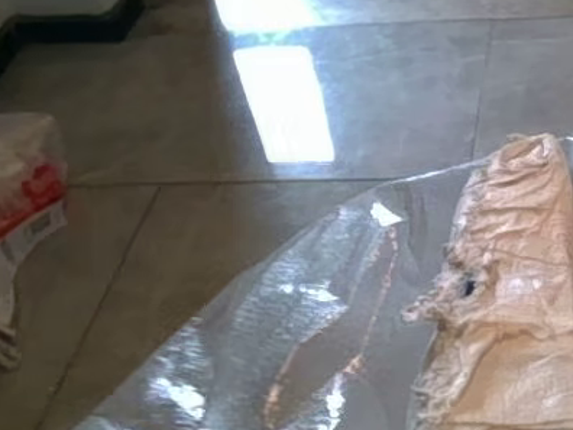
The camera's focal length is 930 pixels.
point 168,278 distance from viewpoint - 1.14 m
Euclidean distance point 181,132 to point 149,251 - 0.23 m
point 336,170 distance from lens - 1.22 m
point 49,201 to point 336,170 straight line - 0.35 m
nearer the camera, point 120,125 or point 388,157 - Point 388,157
